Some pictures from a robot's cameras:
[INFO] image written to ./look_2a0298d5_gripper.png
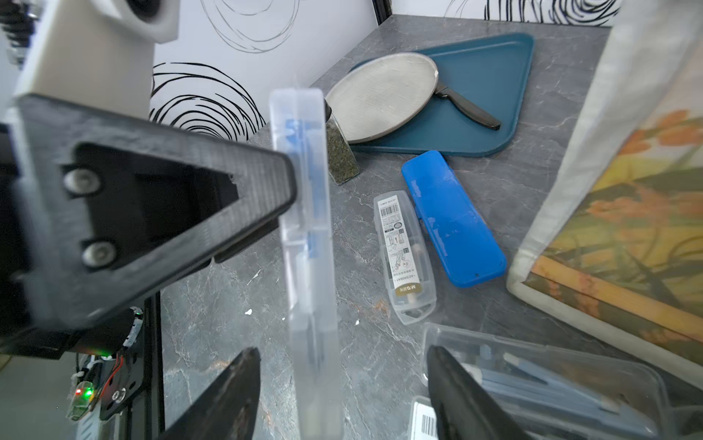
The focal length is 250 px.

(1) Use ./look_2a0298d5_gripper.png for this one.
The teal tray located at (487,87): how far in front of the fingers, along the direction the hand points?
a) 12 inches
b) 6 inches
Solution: a
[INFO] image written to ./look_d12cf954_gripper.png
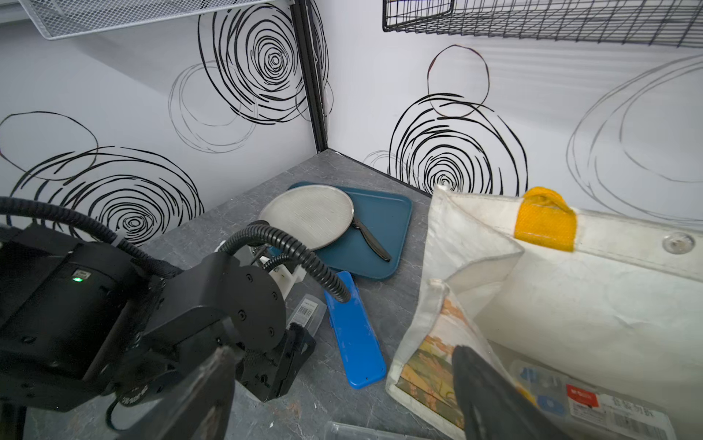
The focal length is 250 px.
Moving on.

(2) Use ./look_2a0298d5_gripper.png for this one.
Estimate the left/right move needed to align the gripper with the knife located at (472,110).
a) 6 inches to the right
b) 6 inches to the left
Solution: a
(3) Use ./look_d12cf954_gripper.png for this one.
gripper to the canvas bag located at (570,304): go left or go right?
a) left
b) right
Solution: b
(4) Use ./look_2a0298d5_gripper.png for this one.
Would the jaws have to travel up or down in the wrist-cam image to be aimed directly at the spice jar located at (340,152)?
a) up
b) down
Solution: a
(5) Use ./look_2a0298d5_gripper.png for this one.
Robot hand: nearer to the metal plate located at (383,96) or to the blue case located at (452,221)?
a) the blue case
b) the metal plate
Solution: a
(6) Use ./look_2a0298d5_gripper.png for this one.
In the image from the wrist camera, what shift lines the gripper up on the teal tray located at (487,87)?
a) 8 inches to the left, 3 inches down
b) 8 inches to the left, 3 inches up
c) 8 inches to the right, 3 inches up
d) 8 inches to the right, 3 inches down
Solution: c
